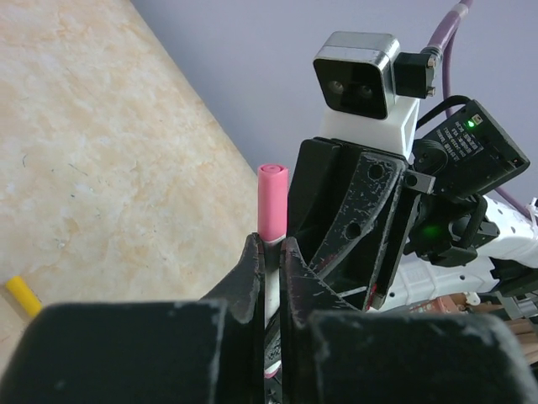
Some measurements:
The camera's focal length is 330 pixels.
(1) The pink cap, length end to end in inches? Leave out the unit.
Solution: 1.2
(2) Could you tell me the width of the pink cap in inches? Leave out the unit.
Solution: 0.4
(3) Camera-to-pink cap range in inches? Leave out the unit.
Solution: 4.9
